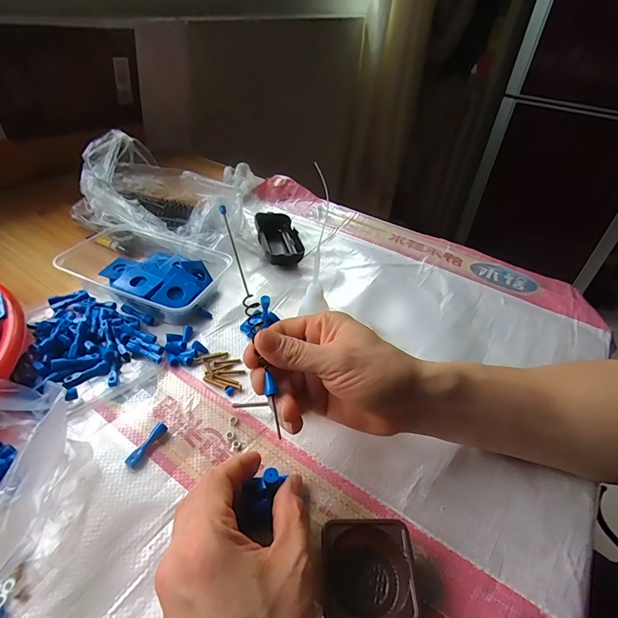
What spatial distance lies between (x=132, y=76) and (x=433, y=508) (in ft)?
2.712

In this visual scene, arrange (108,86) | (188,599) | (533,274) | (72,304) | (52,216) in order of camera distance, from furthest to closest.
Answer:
(108,86), (52,216), (533,274), (72,304), (188,599)

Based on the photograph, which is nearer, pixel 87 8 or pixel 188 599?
pixel 188 599

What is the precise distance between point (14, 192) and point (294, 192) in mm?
465

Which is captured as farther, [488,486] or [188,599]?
[488,486]

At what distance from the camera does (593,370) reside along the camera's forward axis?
0.292m

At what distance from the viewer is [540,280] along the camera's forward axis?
50.5 cm

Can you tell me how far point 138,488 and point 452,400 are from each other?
0.761 feet

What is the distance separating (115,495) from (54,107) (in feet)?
2.192

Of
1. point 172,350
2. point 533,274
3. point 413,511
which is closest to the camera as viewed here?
point 413,511

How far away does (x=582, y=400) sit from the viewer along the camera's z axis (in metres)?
0.270

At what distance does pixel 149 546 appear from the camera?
0.246 metres

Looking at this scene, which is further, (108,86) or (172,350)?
(108,86)

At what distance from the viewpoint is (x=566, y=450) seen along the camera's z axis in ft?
0.903

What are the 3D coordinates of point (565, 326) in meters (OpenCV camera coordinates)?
(0.298, 0.020, 0.438)

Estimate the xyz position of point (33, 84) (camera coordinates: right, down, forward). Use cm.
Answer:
(-43.8, -35.6, 59.8)

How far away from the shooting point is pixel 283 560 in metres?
0.193

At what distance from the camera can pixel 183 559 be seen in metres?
0.178

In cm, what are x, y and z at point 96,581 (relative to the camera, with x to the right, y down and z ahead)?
(-13.0, 16.6, 23.0)

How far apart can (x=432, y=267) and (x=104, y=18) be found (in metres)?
0.797

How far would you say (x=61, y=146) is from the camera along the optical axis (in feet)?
2.209

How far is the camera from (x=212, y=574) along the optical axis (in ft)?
0.569

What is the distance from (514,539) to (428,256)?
35.9 cm
